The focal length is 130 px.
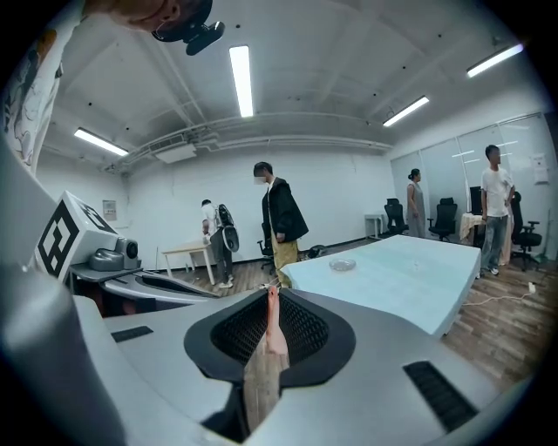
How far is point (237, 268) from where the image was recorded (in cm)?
280.9

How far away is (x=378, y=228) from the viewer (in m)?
3.195

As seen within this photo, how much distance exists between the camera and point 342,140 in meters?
2.703

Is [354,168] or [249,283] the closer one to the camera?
[249,283]

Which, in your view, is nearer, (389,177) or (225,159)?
(225,159)

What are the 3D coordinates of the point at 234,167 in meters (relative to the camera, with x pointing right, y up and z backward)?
(-1.052, 1.345, -2.932)

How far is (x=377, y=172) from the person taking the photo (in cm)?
333.6

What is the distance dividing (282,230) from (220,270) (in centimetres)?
162.3

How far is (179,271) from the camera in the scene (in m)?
2.865

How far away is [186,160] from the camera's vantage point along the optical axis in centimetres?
276.9

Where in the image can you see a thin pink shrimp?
[272, 329]

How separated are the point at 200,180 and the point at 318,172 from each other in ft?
9.665

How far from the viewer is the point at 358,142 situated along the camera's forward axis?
278.6 cm

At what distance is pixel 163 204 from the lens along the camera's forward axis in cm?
275.7

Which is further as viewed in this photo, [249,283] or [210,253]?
[210,253]

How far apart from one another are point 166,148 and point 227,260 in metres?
2.671

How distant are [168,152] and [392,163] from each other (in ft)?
19.341

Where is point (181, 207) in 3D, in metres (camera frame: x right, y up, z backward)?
(-2.375, 0.399, -2.831)
